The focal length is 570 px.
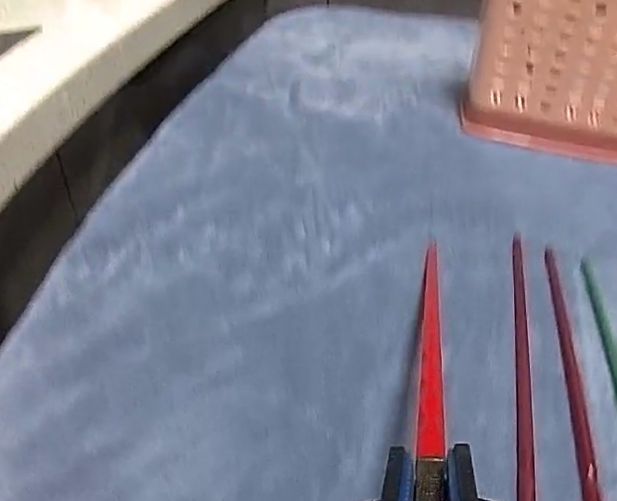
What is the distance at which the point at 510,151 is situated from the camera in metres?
0.396

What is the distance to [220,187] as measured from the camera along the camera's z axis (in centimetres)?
36.2

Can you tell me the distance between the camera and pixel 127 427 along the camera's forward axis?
0.236 metres

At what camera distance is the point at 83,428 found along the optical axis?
0.774ft

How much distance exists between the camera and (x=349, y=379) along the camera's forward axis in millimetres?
251

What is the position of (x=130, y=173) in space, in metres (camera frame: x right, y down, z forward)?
(-0.124, -0.055, 0.381)

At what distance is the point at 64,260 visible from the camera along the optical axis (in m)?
0.319

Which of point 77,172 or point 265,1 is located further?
point 265,1

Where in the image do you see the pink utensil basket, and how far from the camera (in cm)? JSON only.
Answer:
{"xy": [590, 79], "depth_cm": 35.8}

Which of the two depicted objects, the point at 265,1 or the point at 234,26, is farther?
the point at 265,1

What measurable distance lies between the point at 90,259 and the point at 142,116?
9.27 inches

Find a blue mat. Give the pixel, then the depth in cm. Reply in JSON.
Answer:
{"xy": [261, 306], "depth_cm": 28.6}

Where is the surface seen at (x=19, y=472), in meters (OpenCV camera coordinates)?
(-0.135, 0.092, 0.219)

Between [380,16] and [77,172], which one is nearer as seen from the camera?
[77,172]

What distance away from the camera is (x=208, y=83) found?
48.3 cm

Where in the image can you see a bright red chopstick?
(430,362)

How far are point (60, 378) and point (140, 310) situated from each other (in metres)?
0.055

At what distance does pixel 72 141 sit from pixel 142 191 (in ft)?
0.353

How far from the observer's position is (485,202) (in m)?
0.347

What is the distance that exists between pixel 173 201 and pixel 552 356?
0.241 meters
